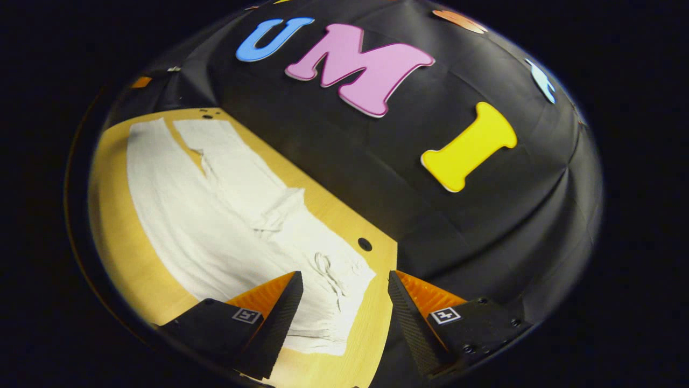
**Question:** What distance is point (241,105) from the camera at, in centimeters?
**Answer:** It's roughly 50.9cm from the lens.

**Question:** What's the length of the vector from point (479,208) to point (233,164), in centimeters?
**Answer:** 75.4cm

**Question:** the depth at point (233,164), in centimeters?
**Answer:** It's about 43.8cm away.

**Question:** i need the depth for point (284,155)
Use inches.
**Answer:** It's about 22.4in away.

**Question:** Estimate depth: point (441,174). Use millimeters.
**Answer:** Approximately 405mm.

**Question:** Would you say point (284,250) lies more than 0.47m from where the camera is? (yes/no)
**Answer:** no

